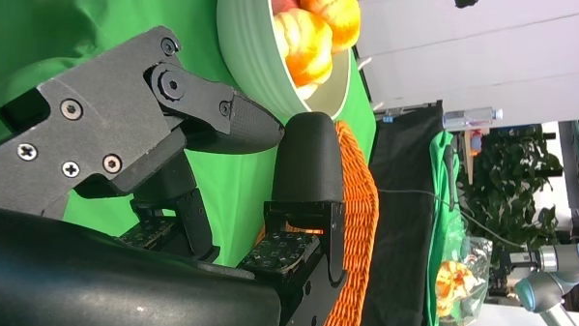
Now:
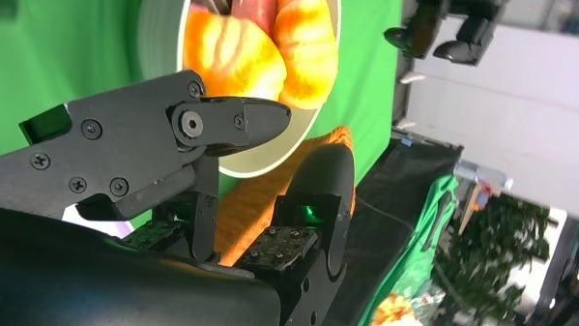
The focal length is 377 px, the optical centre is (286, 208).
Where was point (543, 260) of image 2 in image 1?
[559, 173]
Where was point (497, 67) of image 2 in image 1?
[433, 19]
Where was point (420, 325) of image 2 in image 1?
[484, 280]
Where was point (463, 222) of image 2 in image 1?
[469, 172]
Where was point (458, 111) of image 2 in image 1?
[417, 74]
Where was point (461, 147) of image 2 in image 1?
[439, 101]
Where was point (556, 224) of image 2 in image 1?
[553, 136]
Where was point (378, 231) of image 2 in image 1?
[401, 210]
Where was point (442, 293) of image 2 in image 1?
[489, 242]
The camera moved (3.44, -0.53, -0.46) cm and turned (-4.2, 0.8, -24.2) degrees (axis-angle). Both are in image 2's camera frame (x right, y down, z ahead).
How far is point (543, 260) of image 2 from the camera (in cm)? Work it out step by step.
Same point in image 1: (559, 173)
Lens distortion: small
With the camera's turn undone = (559, 173) rotated by (4.2, -0.8, 24.2) degrees = (547, 259)
Shift in x = 547 - 543 = 4 px, too small to triangulate
Estimated depth ~ 403.4 cm
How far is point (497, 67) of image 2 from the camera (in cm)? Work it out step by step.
Same point in image 1: (433, 19)
Lens distortion: small
With the camera's turn undone = (433, 19) rotated by (4.2, -0.8, 24.2) degrees = (504, 65)
Shift in x = 504 - 497 = 7 px, too small to triangulate
Estimated depth ~ 204.4 cm
